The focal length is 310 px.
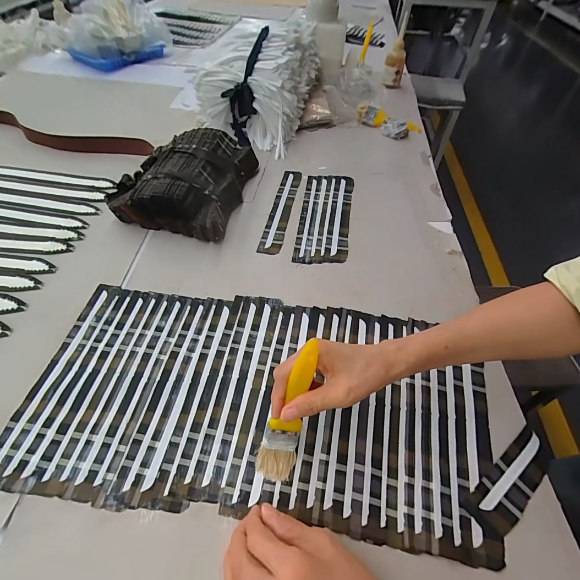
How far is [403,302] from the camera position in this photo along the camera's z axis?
47.8 centimetres

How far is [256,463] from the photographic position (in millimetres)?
340

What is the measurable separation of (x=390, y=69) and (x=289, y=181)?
679 mm

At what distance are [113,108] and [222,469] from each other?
1123 millimetres

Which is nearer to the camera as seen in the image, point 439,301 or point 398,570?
point 398,570

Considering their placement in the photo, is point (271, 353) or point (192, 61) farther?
point (192, 61)

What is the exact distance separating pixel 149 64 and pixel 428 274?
1311 mm

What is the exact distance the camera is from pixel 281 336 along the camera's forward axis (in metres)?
0.438

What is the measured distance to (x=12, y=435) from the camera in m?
0.353

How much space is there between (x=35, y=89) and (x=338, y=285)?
1.284 metres

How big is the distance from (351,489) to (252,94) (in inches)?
32.79

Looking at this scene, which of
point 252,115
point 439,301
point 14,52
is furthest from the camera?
point 14,52

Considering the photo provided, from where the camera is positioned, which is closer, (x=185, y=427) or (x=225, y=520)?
(x=225, y=520)

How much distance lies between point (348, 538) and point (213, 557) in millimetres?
131

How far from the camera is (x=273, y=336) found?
0.438m

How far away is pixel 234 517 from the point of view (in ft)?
1.025

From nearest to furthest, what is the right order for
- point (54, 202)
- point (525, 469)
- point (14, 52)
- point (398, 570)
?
point (398, 570), point (525, 469), point (54, 202), point (14, 52)

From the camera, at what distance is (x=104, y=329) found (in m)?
0.441

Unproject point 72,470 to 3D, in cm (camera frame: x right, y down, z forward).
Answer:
(-23.5, 19.5, 33.4)

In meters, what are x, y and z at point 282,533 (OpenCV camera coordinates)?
(-0.006, 0.209, 0.266)

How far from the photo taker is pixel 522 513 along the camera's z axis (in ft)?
1.018

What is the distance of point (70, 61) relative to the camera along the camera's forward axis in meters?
1.129

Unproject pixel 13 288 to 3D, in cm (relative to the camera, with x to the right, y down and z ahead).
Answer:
(-42.6, -0.2, 47.7)
